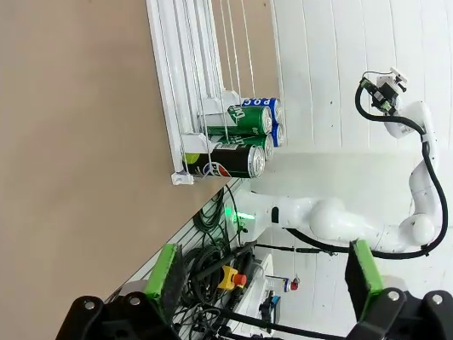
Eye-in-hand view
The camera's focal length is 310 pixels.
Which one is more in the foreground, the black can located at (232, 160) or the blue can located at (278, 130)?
the black can
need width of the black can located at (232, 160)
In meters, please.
0.053 m
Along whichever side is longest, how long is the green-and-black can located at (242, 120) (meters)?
0.123 m
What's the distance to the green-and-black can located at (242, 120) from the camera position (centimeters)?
54.4 cm
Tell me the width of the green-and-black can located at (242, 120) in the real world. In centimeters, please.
5.1 cm
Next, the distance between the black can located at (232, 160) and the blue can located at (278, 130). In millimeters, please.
169 mm
